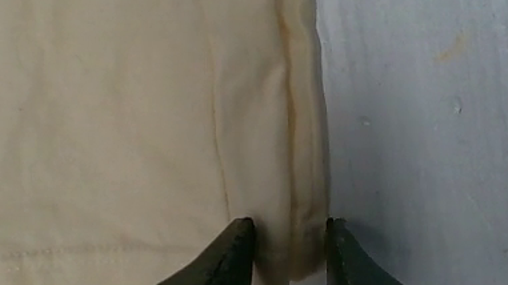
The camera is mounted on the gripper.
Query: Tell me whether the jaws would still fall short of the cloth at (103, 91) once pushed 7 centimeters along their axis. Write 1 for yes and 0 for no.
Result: 0
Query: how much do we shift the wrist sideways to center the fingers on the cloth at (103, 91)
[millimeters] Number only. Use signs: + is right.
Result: -56
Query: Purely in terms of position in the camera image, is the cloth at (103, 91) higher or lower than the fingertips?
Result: higher
